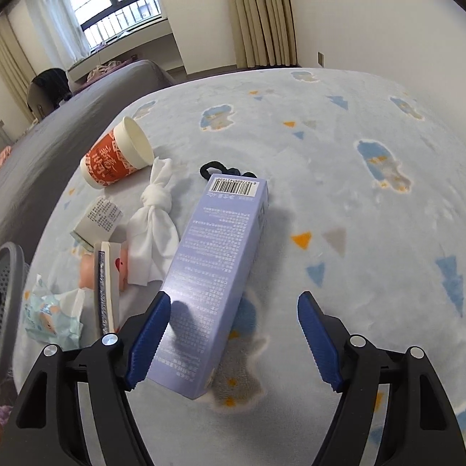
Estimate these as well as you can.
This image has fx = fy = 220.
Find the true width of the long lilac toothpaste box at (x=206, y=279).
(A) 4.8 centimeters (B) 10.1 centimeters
A
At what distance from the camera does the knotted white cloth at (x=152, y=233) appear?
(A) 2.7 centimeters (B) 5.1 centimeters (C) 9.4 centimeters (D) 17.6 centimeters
D
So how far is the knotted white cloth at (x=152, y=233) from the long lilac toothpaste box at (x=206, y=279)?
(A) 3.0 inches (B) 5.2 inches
A
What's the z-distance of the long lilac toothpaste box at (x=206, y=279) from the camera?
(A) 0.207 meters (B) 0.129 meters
B
